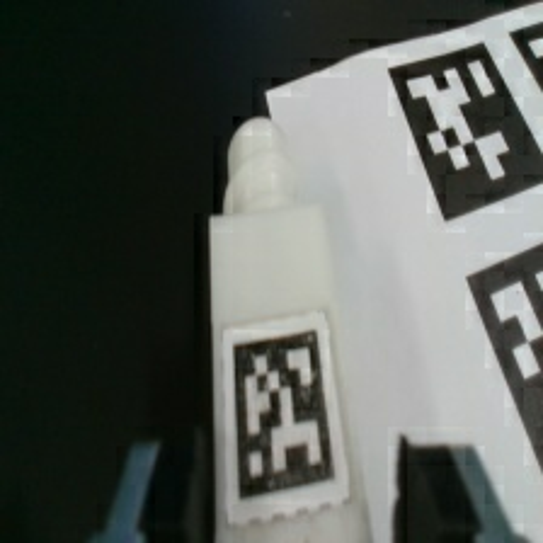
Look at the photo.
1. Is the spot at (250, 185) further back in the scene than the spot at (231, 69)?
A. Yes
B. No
B
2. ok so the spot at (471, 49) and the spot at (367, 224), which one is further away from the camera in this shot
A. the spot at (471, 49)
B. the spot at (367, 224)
A
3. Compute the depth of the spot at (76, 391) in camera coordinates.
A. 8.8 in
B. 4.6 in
B
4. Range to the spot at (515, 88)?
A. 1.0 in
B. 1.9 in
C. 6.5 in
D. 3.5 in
C
